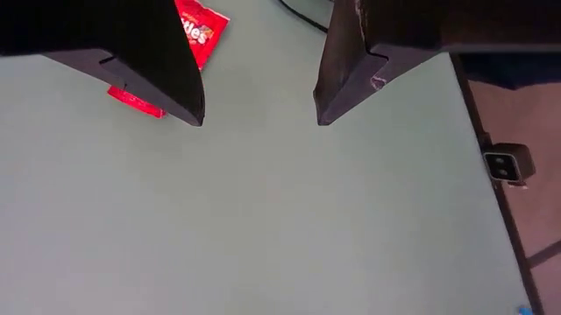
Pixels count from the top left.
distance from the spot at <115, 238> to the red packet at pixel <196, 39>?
0.257 metres
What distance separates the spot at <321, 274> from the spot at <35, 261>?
0.352 metres
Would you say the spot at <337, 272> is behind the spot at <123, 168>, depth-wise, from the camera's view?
yes
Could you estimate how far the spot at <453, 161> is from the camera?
0.410 metres
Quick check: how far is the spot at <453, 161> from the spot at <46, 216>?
0.532 metres
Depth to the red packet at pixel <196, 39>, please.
0.329 metres
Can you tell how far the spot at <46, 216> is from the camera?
0.328 metres
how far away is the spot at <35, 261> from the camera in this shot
0.331 metres
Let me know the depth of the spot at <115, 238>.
0.344 metres
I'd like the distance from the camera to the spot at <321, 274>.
0.393 metres
